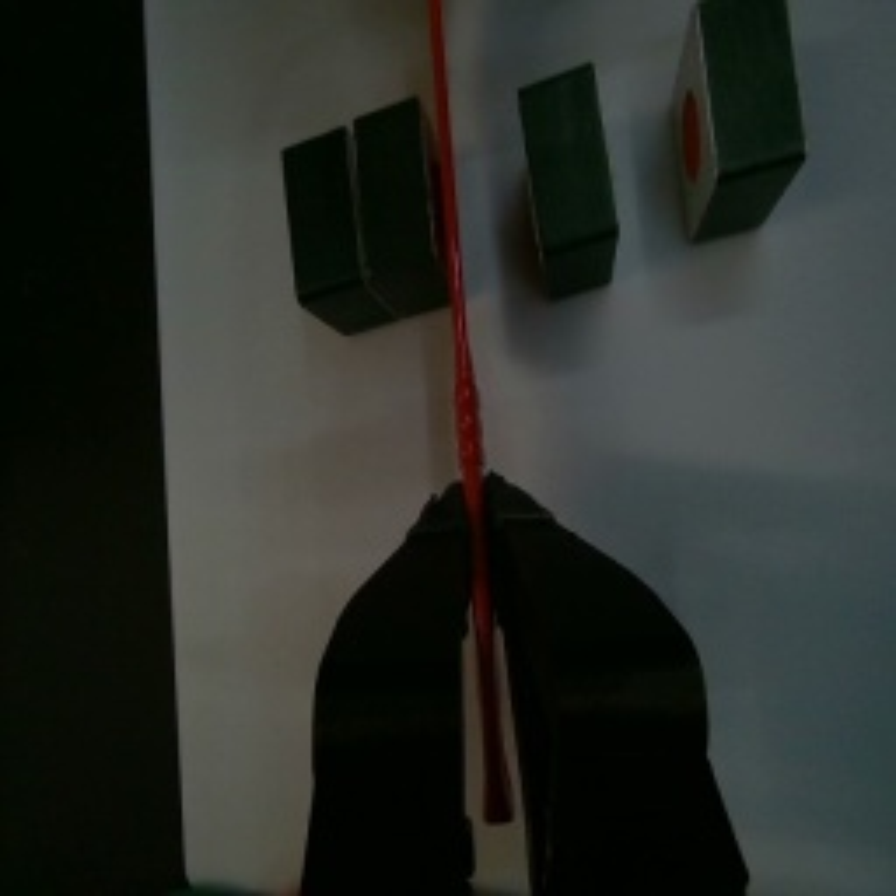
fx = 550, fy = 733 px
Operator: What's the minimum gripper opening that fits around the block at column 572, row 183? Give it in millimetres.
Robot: To fit around the block at column 572, row 183, the fingers should spread 22 millimetres.
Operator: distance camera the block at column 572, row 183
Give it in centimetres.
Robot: The depth of the block at column 572, row 183 is 14.4 centimetres.
